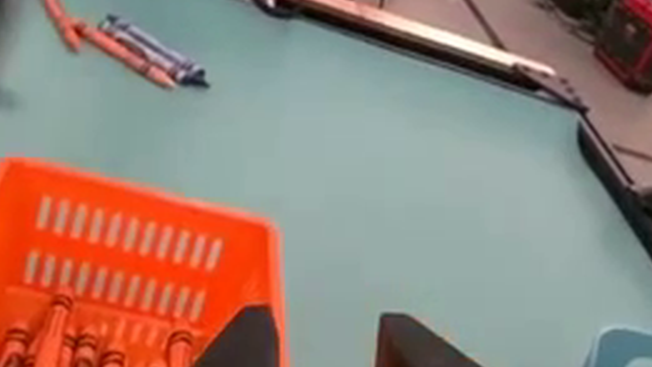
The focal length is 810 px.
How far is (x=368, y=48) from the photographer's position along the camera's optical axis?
0.716 meters

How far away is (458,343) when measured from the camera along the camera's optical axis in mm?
408

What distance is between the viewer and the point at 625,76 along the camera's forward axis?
12.688ft

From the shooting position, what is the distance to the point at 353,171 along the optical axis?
51.9 centimetres

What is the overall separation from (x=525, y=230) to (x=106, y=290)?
0.301m

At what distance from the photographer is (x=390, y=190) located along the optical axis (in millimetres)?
515

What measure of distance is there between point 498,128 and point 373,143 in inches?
5.90

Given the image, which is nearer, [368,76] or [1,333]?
[1,333]

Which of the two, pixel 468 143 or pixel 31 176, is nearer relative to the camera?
pixel 31 176

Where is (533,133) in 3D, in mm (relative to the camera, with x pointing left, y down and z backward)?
(-169, -40, -686)

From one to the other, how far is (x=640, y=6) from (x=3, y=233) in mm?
4014

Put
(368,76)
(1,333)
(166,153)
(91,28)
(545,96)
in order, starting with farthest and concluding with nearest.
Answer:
(545,96), (368,76), (91,28), (166,153), (1,333)

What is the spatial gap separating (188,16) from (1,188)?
361mm

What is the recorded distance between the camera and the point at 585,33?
14.197ft

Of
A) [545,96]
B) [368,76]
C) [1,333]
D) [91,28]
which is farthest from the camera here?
[545,96]

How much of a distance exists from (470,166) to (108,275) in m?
0.327

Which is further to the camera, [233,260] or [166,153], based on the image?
[166,153]

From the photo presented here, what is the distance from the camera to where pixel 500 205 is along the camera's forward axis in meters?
0.555

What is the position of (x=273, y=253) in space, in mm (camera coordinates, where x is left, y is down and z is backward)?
(21, 27, -316)

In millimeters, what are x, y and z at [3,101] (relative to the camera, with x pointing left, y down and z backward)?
(177, -45, -433)

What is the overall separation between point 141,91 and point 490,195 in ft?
0.795

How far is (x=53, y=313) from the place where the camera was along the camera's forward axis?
0.301 m

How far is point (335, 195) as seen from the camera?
19.05 inches
